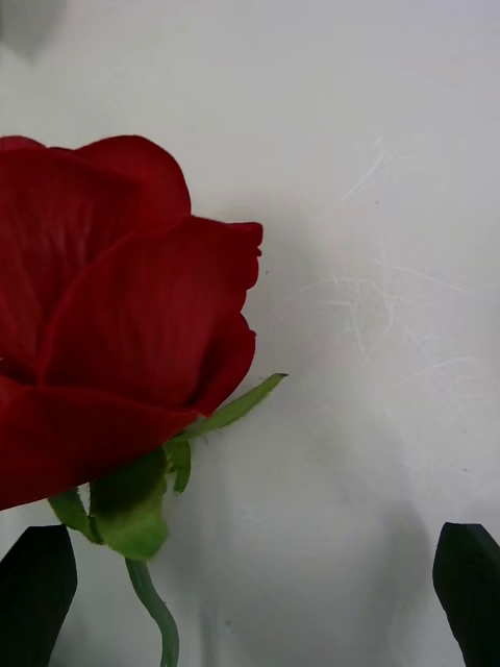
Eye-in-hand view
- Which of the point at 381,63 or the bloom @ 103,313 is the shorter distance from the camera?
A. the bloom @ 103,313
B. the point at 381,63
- A. the bloom @ 103,313
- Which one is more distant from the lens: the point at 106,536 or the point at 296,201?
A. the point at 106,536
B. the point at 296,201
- B. the point at 296,201
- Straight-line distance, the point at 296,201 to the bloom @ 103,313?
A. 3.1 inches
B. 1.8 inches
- A. 3.1 inches
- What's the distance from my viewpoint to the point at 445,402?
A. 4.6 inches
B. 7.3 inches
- A. 4.6 inches
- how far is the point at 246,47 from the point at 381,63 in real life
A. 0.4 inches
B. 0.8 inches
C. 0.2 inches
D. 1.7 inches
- D. 1.7 inches
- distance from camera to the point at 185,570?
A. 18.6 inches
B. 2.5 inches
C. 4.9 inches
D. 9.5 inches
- C. 4.9 inches
